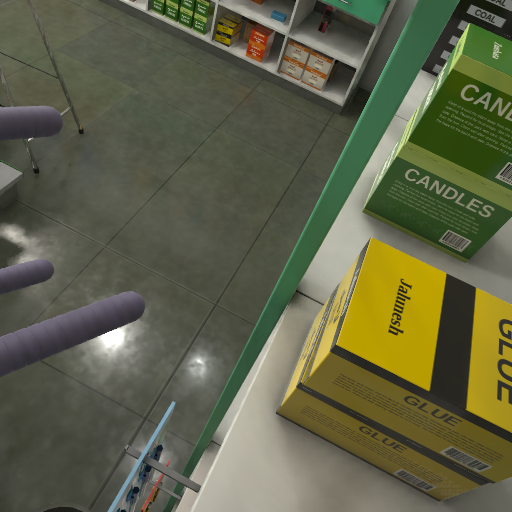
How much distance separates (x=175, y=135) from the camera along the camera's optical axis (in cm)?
281.6

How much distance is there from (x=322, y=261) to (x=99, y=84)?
2.828 meters

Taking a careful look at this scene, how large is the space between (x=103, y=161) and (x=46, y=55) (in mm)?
1051

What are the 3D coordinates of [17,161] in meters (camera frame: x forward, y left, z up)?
(2.371, 1.232, 0.488)

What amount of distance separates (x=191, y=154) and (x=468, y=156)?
7.711 ft

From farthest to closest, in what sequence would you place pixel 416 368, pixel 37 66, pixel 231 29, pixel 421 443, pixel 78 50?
pixel 231 29 → pixel 78 50 → pixel 37 66 → pixel 421 443 → pixel 416 368

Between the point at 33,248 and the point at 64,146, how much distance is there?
722 mm

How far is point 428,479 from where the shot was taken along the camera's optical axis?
0.402 metres

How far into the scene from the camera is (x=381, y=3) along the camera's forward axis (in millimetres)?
2796

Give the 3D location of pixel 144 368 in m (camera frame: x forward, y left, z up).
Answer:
(1.864, 0.453, -0.457)

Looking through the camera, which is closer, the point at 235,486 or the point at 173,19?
the point at 235,486

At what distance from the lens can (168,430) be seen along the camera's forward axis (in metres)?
1.739

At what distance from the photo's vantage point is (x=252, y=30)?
3.268 meters

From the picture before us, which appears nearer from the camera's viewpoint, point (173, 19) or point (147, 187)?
point (147, 187)

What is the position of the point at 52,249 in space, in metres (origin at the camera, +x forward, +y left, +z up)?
(2.100, 0.931, 0.030)

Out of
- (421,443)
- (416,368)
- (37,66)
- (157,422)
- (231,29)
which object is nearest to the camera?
(416,368)

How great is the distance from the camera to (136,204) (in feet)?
7.854

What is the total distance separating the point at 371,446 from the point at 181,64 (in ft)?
11.057

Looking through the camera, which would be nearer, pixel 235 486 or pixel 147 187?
pixel 235 486

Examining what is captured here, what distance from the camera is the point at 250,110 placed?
3184 millimetres

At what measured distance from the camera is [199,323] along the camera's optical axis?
6.740 ft

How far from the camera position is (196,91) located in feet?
10.374

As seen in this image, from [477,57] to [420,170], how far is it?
142mm
